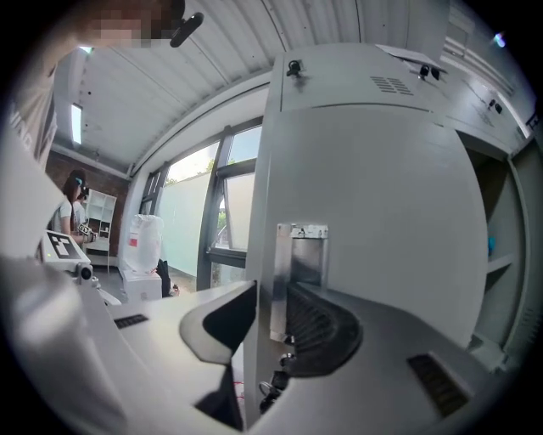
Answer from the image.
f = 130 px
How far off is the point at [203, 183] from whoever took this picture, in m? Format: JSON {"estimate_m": 1.41}
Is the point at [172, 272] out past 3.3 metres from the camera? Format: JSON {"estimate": false}
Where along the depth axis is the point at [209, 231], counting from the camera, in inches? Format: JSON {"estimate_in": 46}
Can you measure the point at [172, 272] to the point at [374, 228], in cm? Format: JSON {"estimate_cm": 201}
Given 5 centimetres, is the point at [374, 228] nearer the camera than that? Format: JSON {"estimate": false}
